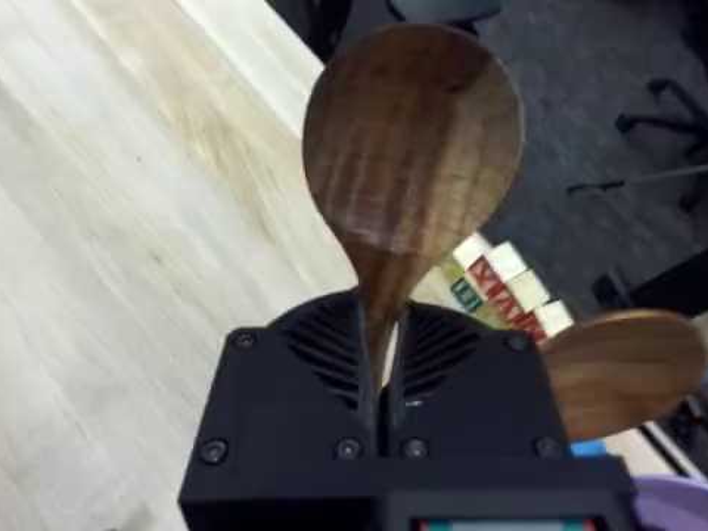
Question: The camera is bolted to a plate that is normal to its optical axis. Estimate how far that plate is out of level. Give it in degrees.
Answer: Approximately 32 deg

